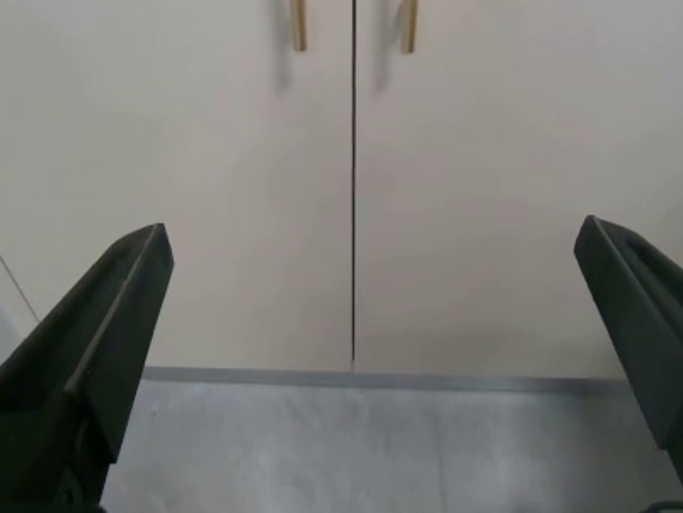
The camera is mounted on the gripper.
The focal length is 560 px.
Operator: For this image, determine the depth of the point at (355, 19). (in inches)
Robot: 17.1
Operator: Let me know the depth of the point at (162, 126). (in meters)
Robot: 0.512
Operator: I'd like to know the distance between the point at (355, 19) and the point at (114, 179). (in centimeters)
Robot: 29.3
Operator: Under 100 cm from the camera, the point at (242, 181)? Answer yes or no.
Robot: Yes
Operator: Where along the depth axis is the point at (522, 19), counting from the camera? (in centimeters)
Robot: 42.7
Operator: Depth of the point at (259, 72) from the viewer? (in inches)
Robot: 18.4
